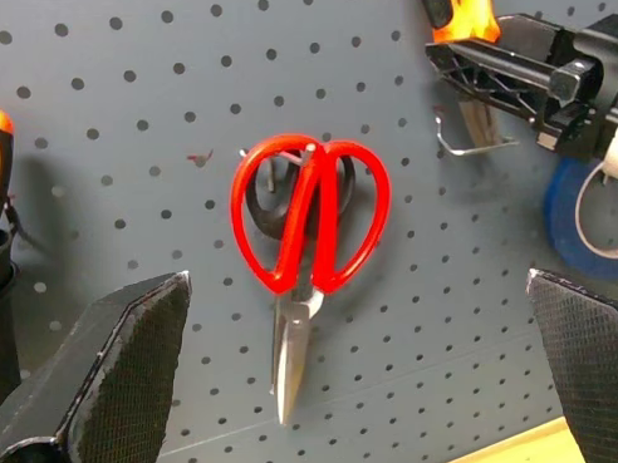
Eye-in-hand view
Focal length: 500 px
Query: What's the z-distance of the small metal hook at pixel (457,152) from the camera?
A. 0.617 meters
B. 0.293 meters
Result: B
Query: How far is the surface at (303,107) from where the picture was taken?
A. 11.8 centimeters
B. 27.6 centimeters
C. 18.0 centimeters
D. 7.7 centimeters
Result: B
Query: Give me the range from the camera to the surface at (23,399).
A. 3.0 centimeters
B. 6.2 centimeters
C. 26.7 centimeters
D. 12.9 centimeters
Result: B
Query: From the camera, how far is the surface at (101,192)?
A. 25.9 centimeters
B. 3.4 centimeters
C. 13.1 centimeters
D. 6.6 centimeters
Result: A
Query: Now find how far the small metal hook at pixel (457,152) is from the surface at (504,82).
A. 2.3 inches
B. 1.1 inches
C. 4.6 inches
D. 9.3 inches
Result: A
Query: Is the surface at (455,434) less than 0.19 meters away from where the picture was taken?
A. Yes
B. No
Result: B
